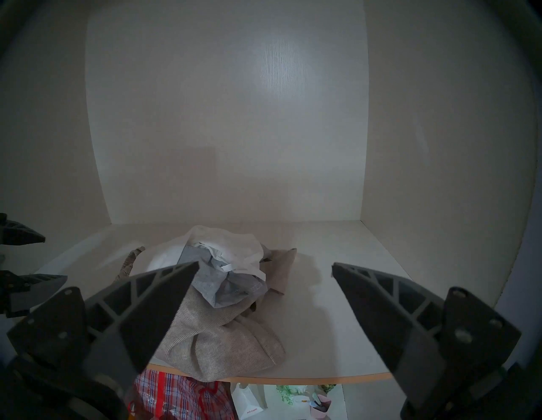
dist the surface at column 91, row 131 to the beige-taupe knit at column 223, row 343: 85.2 centimetres.
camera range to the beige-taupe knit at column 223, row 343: 22.1 centimetres.
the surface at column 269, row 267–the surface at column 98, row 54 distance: 90.2 centimetres.
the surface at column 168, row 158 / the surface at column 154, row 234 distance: 26.0 centimetres.
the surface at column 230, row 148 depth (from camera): 64.7 centimetres.
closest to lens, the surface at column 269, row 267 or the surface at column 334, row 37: The surface at column 269, row 267.
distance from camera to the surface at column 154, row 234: 65.7 centimetres.
